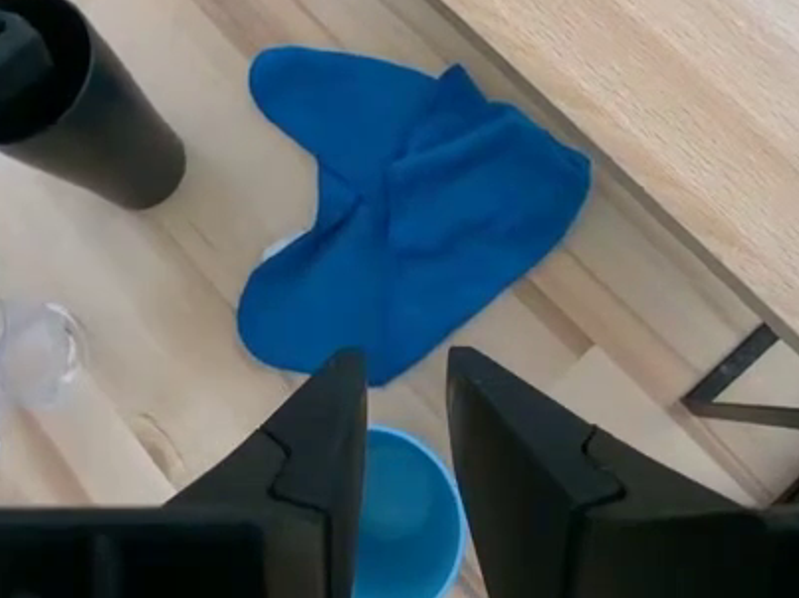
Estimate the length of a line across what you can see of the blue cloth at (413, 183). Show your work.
Real size ≈ 18.2 cm
Opposite edges: (390, 379), (426, 76)
Apparent size = √((426 − 390)² + (379 − 76)²) = 305 px
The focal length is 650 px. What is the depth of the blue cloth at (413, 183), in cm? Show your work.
Depth = focal length × real size ÷ apparent size = 650 × 18.2 ÷ 305 = 38.8 cm
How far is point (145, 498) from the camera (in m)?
0.36
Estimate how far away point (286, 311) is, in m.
0.37
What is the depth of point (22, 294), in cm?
40.2
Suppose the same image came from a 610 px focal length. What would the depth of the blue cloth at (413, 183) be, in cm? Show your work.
Depth = focal length × real size ÷ apparent size = 610 × 18.2 ÷ 305 = 36.4 cm
